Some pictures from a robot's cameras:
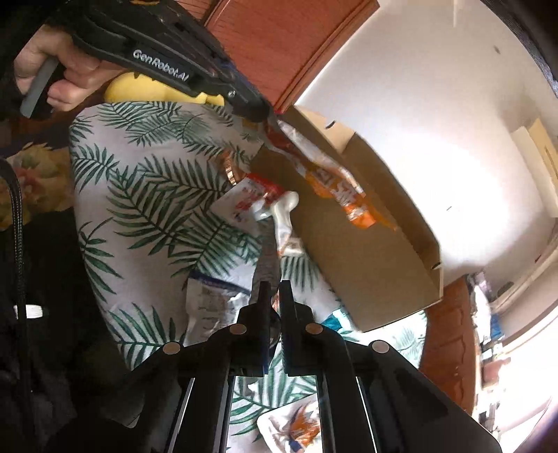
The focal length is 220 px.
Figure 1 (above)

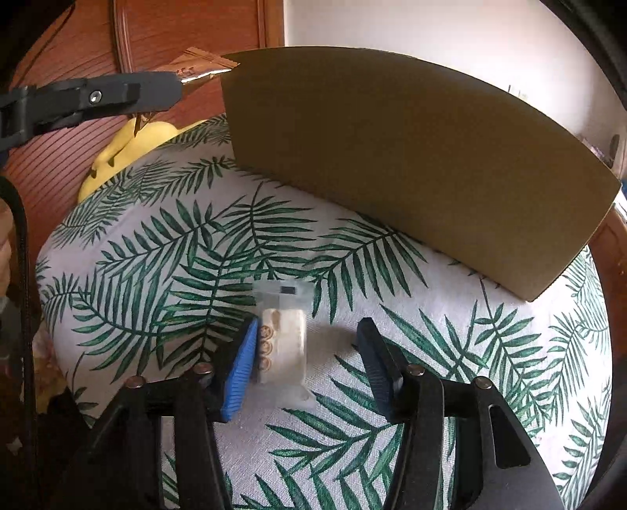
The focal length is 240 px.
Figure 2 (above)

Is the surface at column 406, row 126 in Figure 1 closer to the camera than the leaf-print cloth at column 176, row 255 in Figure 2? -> No.
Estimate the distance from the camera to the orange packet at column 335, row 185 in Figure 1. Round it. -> 0.15 m.
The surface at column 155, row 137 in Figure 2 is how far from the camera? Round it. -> 0.50 m.
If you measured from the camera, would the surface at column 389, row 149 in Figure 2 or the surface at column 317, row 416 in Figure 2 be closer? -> The surface at column 317, row 416 in Figure 2.
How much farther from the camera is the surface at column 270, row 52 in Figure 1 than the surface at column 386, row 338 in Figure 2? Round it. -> 0.66 m.
